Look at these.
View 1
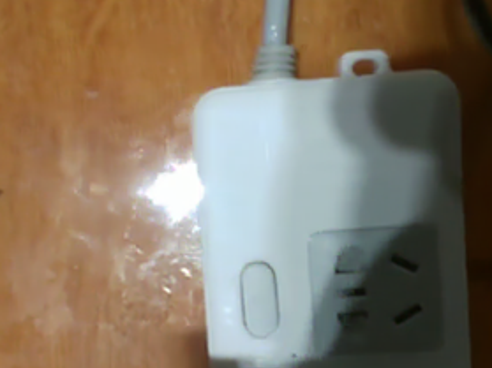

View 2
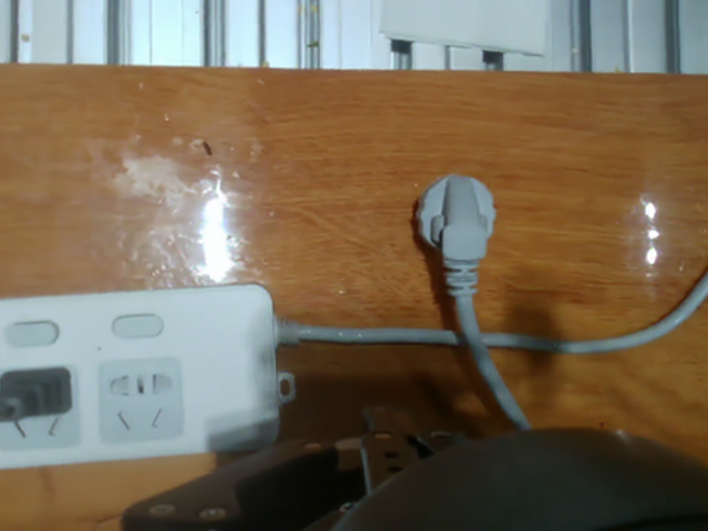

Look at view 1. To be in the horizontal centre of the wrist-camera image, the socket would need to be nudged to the left.
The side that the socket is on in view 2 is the left.
